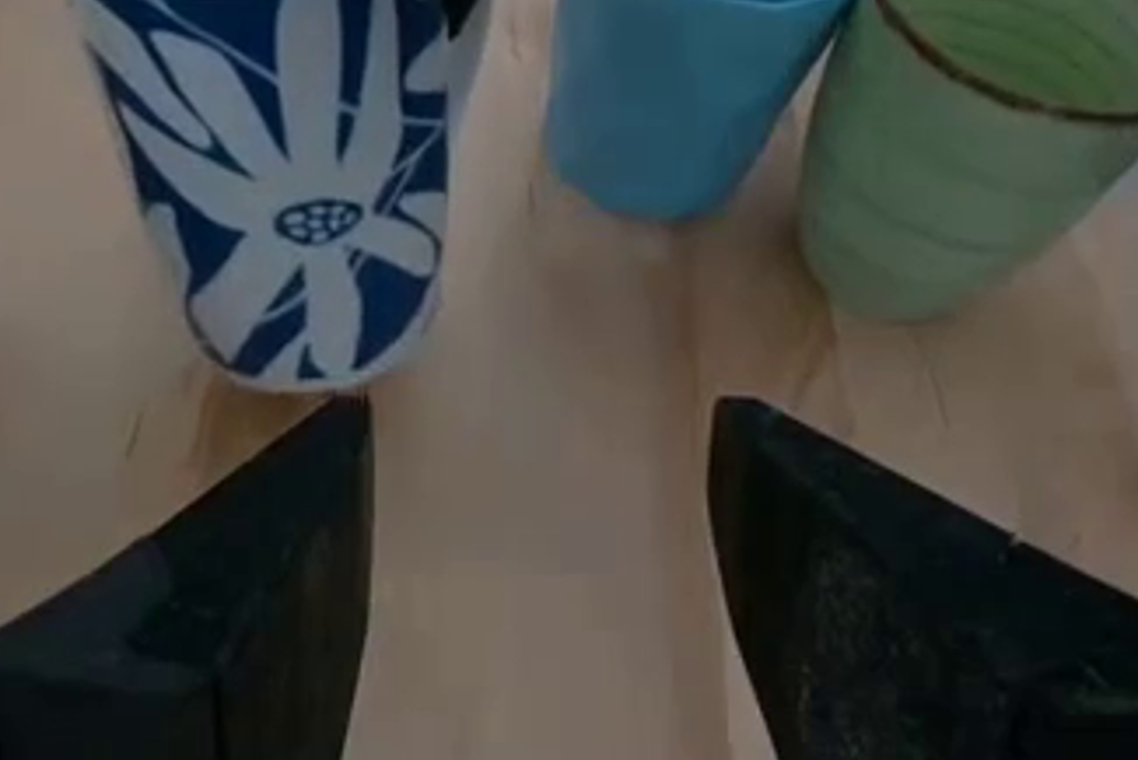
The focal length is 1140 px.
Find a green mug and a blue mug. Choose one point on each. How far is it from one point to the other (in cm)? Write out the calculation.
Green mug: at (996, 99), depth ≈ 28.0 cm
Blue mug: at (288, 64), depth ≈ 23.2 cm
Gap in the image plane ≈ 16.8 cm
Depth gap = 28.0 − 23.2 = 4.8 cm
Straight-line distance = √(gap in the image plane² + depth gap²) = √(16.8² + 4.8²) = 17.5 cm
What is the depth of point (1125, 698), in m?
0.056
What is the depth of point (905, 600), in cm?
7.0
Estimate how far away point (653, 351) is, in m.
0.348
